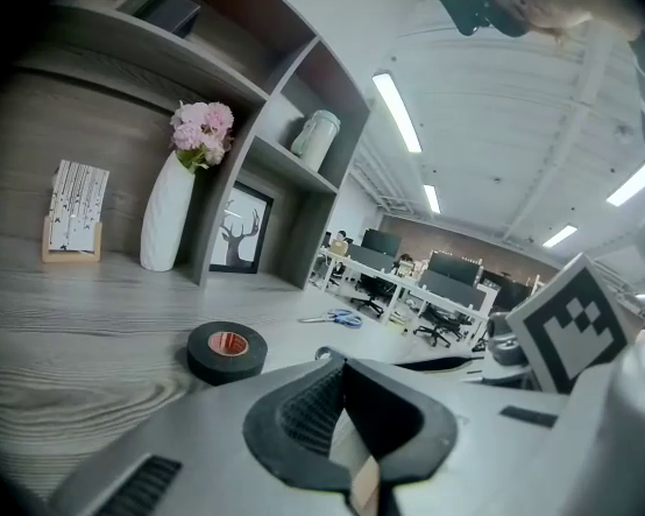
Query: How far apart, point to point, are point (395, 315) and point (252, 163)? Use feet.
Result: 7.9 feet
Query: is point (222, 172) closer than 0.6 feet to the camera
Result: No
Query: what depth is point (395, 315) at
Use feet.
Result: 7.3 feet
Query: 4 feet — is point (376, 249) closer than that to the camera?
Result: No
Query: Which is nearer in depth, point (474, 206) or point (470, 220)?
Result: Point (474, 206)
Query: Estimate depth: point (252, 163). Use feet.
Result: 1.3 feet
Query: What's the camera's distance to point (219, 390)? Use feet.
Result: 0.2 feet
